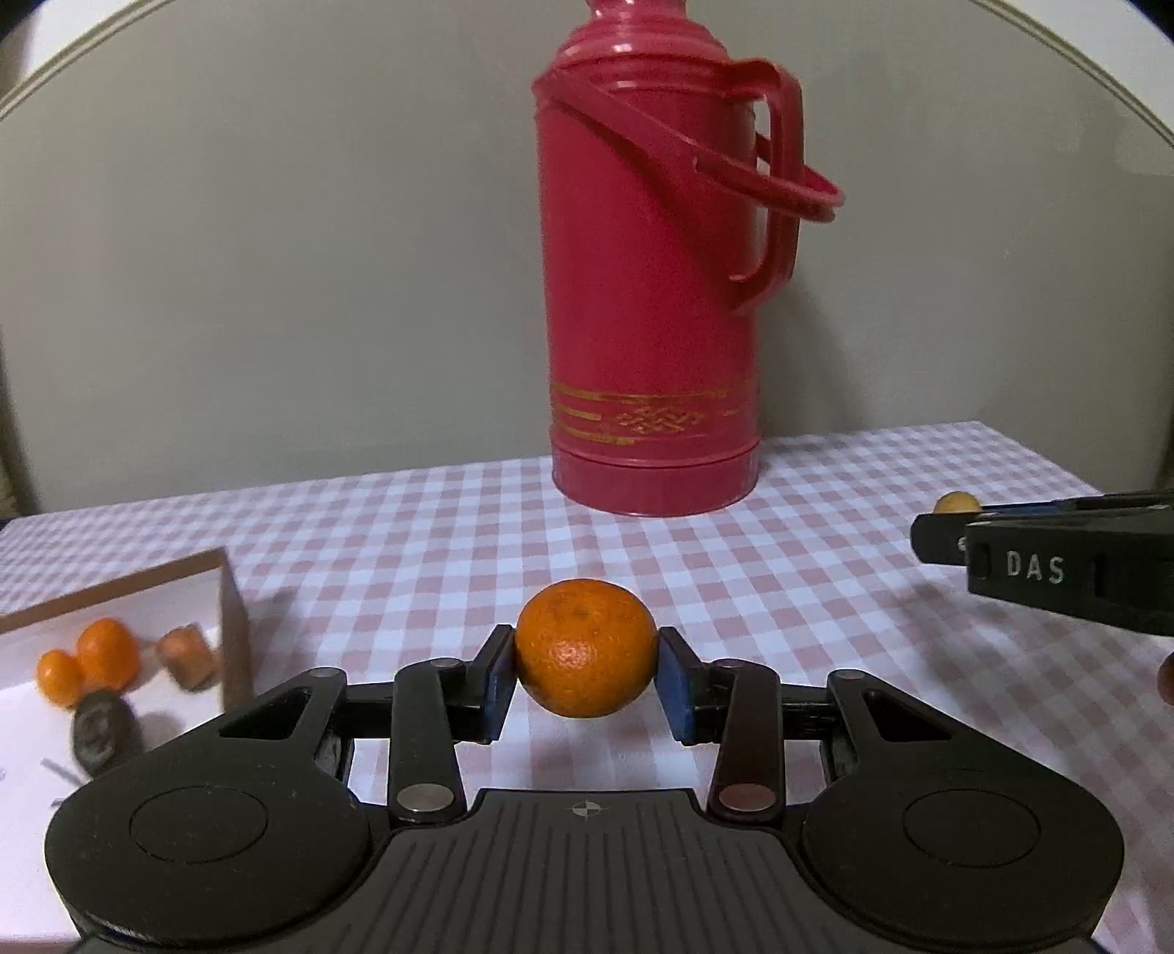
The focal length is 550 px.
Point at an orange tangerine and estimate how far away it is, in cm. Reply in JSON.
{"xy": [585, 646], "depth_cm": 13.3}
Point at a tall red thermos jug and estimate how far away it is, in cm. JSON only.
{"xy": [657, 294], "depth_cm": 29.1}
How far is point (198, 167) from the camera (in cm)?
32.9
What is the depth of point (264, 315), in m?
0.402
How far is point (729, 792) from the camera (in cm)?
6.3
